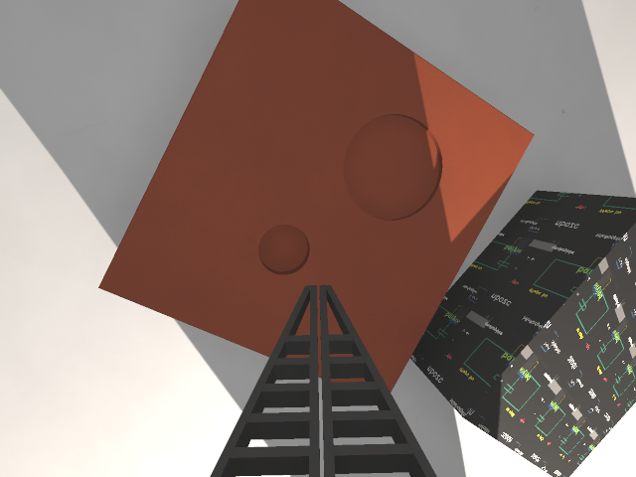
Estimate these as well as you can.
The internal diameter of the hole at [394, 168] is 2.1 in.
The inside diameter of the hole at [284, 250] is 1.0 in.
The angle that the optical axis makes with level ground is 75 deg.
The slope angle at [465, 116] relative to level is 0 deg.
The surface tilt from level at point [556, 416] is 22 deg.
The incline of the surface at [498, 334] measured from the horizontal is 90 deg.
